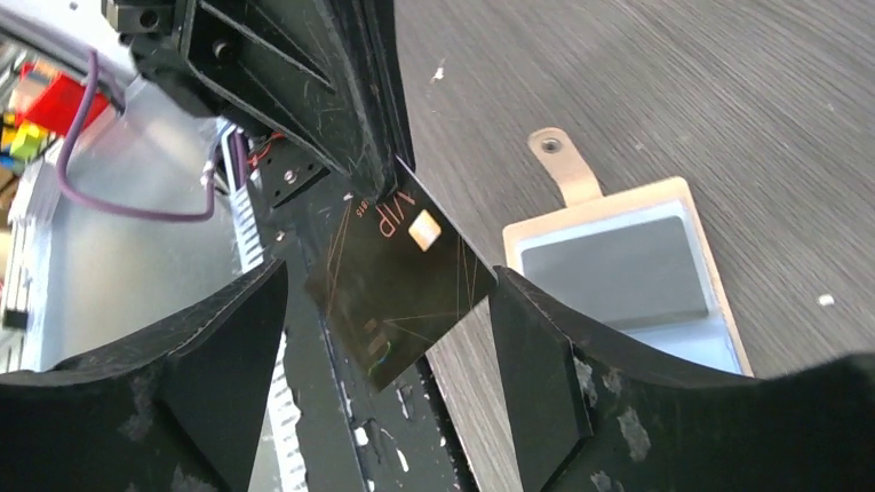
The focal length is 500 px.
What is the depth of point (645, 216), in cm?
26.3
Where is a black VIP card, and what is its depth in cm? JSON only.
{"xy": [398, 280], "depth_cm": 15.9}
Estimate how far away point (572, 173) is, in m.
0.284
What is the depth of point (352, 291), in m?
0.169
